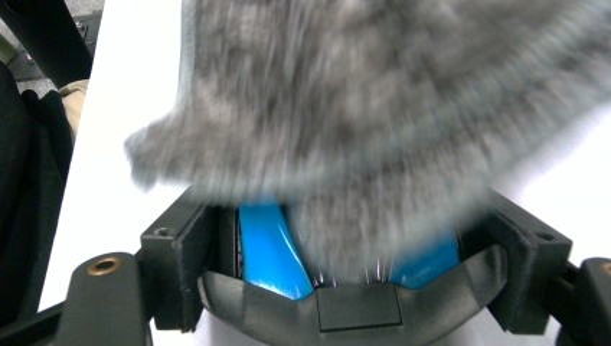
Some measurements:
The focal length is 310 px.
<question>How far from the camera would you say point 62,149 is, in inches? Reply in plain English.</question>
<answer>Roughly 9.0 in.</answer>
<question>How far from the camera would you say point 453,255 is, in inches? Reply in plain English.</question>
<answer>Roughly 2.5 in.</answer>
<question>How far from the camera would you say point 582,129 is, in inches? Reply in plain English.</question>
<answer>Roughly 4.7 in.</answer>
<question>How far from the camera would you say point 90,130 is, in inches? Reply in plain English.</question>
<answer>Roughly 5.0 in.</answer>
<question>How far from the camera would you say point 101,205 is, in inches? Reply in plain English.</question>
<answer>Roughly 4.4 in.</answer>
